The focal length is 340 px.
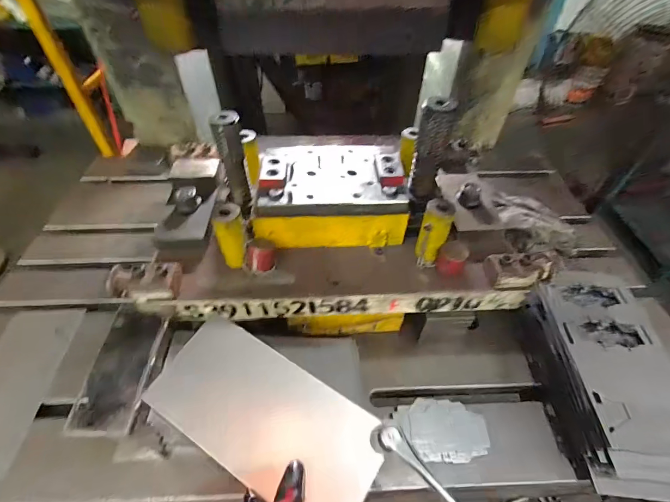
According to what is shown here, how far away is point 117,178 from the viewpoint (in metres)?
0.924

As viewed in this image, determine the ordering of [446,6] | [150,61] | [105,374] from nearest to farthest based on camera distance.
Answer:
1. [446,6]
2. [105,374]
3. [150,61]

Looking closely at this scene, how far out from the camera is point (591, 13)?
46.90 inches

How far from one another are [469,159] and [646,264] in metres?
2.227

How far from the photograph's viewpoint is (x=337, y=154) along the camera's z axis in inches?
22.98

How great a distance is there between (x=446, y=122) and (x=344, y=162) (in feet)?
0.558

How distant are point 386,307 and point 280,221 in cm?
20.6

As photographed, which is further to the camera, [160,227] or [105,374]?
[160,227]

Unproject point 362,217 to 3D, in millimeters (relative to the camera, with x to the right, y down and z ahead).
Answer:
(42, -51, 520)

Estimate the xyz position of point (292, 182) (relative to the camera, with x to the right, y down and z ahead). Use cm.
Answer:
(-6.6, -10.6, 53.4)

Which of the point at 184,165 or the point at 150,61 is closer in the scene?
the point at 184,165

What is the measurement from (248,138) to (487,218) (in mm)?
433

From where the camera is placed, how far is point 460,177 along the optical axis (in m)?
0.660

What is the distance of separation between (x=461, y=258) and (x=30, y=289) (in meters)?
0.785

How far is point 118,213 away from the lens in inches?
31.44

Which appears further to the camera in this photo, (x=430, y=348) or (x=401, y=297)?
(x=430, y=348)

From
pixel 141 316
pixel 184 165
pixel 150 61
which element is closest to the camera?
pixel 141 316

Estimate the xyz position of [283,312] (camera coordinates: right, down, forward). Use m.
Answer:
(-0.077, 0.092, 0.514)

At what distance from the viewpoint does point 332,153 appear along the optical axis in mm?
586

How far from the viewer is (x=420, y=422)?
0.488 meters

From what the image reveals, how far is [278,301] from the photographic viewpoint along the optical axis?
495mm

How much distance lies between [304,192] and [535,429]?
1.601 feet

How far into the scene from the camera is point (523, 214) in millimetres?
734
